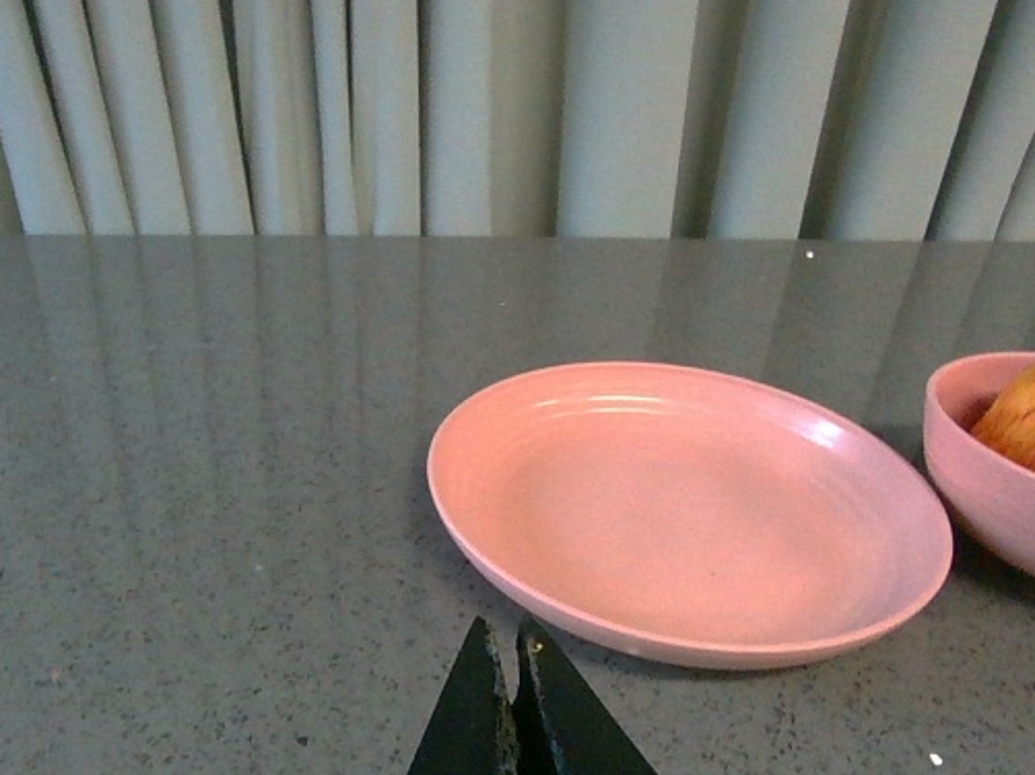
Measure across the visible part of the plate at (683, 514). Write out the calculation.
Actual span ≈ 18.3 cm
Opposite edges: (430, 459), (945, 573)
Span in the image = √((945 − 430)² + (573 − 459)²) = 527 px
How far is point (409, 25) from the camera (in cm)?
60.1
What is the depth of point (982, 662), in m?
0.273
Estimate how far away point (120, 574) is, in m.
0.311
